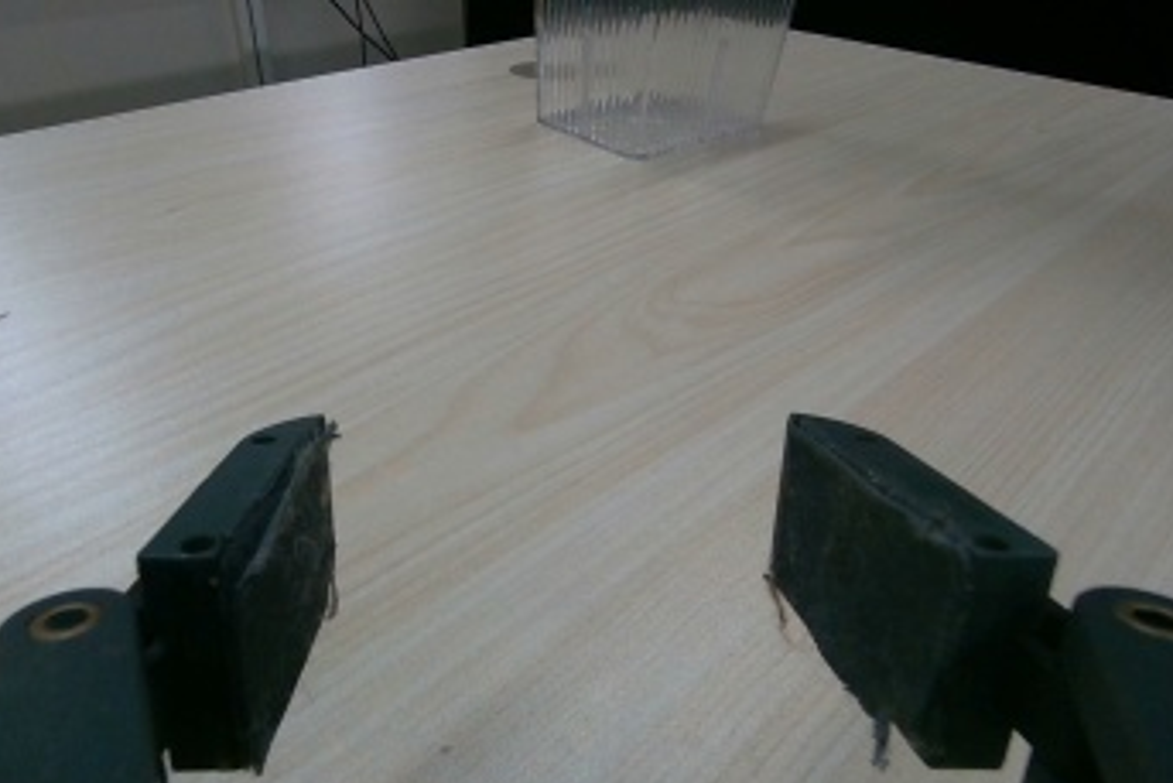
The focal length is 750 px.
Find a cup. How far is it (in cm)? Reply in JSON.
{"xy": [661, 66], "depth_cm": 34.0}
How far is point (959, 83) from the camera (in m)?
0.50
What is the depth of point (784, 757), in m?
0.13
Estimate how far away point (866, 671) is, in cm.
7.7
